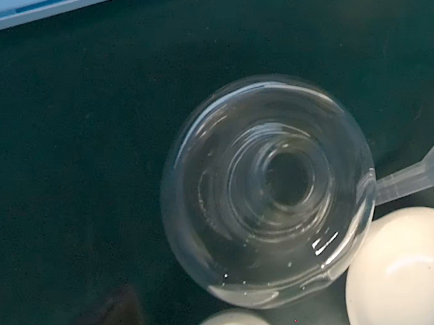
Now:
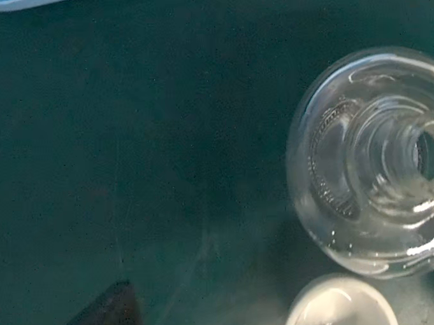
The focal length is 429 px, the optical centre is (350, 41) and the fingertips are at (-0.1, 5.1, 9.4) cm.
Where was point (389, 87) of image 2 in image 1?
[265, 114]
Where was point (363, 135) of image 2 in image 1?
[239, 165]
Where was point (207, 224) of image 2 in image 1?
[91, 276]
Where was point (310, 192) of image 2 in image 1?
[190, 229]
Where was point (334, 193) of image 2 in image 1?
[217, 227]
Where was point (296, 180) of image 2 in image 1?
[173, 218]
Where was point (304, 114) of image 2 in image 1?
[180, 149]
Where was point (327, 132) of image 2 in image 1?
[202, 165]
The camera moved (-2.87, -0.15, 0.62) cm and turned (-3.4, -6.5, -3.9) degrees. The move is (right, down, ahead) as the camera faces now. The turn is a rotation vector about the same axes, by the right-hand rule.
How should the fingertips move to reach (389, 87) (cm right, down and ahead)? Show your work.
Same point in image 1: (265, 114)
Lens distortion: small
With the camera's turn undone = (265, 114) rotated by (3.4, 6.5, 3.9) degrees = (311, 83)
Parallax in x = 311 - 389 = -78 px
Pixels from centre = 311 - 350 = -39 px
Depth = (focal length · move right - pixels from centre · move ahead) / parallax = (429 · (-2.87) - (-39) · 0.62) / (-78) = (-1231.23 - (-24.18)) / (-78) = -1207.05 / (-78) = 15.5 cm
Right of the camera = (x - centre x) · depth / focal length = (389 - 350) · 15.5 / 429 = 1.4 cm
Down from the camera = (y - centre y) · depth / focal length = (87 - 41) · 15.5 / 429 = 1.7 cm
From the fingertips = (right, down, depth) - fingertips = (1.4, 1.7, 15.5) - (-0.1, 5.1, 9.4) = (1.5, -3.4, 6.1) cm
Between the fingers? no
